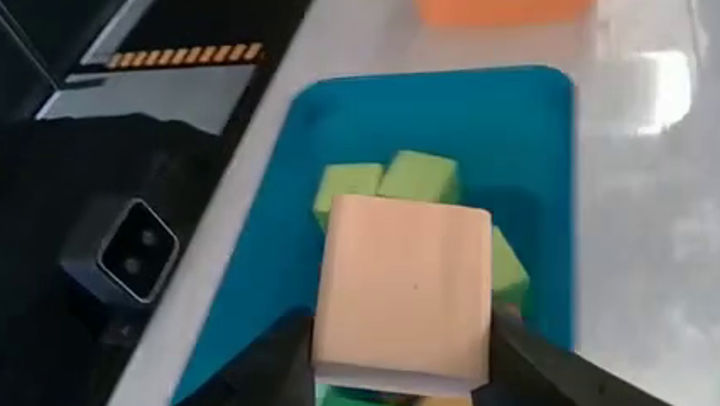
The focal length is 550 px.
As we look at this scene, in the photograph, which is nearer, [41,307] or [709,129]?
[709,129]

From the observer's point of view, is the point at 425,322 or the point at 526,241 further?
the point at 526,241

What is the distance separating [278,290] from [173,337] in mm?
75

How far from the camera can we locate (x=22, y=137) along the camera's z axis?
571 mm

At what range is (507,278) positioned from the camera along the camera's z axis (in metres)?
0.217

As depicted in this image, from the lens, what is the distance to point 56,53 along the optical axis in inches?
87.65

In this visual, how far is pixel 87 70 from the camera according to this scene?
6.966 feet

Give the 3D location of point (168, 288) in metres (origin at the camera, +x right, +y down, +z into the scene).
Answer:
(-0.109, 0.048, 0.301)

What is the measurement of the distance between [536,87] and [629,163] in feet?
0.259

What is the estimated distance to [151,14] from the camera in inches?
89.73

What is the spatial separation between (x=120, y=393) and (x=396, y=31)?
30.0cm

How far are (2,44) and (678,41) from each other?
7.674ft

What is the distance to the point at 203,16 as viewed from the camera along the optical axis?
2144 millimetres

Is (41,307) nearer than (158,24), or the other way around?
(41,307)

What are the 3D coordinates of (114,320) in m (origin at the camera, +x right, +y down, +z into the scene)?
(-0.133, 0.063, 0.284)

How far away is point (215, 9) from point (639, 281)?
2184 mm

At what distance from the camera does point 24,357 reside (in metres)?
0.337

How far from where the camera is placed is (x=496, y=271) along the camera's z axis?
0.720ft

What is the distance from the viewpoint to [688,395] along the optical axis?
0.685 ft

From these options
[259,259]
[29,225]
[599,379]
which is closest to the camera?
[599,379]

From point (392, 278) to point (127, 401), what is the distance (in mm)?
224

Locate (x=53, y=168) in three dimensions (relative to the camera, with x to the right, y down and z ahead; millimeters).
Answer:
(-299, -34, 518)

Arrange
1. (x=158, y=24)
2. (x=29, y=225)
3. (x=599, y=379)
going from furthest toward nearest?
(x=158, y=24), (x=29, y=225), (x=599, y=379)
